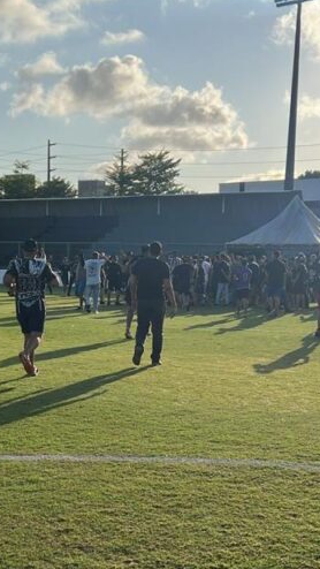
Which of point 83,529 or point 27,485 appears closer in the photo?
point 83,529

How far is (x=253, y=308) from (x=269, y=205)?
2749 cm

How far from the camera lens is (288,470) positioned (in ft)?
18.9

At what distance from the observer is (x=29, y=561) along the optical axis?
3768 millimetres

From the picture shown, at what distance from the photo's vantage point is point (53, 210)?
2500 inches

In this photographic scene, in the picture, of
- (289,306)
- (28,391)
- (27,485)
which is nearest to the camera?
(27,485)

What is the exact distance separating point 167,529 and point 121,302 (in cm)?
2180

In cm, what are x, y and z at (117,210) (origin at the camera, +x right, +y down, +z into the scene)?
(-372, -636, 6044)

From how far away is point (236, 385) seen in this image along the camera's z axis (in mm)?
9654

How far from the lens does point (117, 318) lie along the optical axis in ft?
63.7

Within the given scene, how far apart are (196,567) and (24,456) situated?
2.46 metres

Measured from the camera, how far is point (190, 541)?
13.7 ft

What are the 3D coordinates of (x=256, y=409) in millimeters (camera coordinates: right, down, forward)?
(1127, 1481, 8118)

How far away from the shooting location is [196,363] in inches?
459

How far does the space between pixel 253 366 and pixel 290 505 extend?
658cm

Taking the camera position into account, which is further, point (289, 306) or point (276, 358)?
point (289, 306)

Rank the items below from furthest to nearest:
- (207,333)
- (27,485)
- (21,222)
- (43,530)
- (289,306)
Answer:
(21,222) > (289,306) > (207,333) > (27,485) > (43,530)

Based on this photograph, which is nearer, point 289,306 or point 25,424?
point 25,424

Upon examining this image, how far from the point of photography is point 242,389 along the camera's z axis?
9318 millimetres

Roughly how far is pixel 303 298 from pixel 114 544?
73.2 feet

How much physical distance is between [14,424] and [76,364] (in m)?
4.06

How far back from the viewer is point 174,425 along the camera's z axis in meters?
7.18

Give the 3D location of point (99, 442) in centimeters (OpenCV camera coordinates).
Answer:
(-57, 150, 638)
